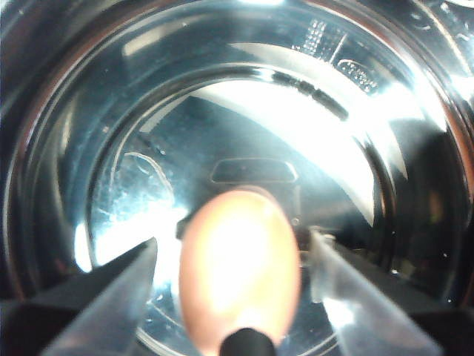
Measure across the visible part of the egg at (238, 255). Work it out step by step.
True size ≈ 4.6 cm
Edges: (235, 188), (242, 328)
Size in the image = sqrt((242 - 235)^2 + (328 - 188)^2) = 140 px
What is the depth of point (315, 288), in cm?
13.8
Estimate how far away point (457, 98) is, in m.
0.11
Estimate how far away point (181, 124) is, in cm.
14.7
